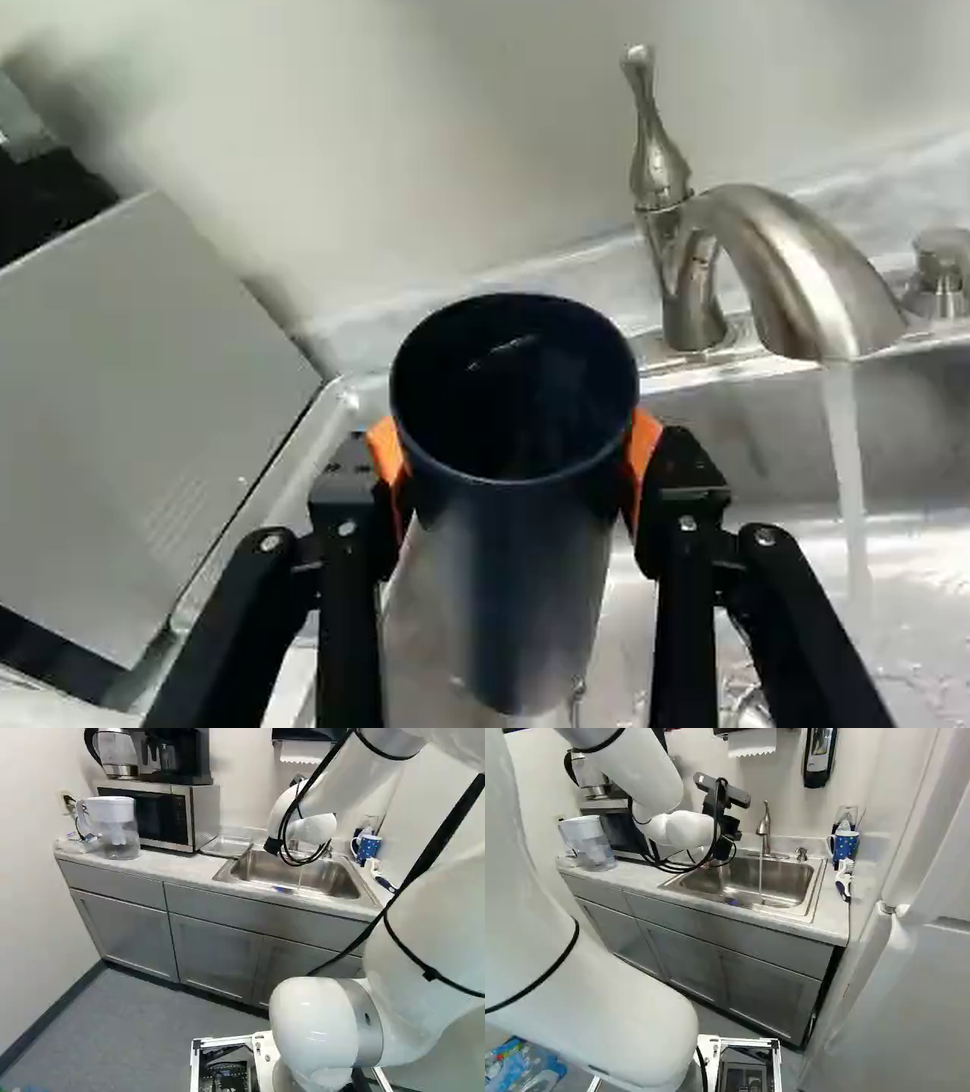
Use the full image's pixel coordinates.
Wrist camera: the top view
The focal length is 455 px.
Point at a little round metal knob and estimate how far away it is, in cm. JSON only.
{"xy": [947, 272], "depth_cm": 34.9}
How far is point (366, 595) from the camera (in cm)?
10.5
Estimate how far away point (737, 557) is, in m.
0.118
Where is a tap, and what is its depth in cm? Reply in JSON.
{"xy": [799, 264], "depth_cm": 18.6}
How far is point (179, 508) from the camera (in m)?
0.425
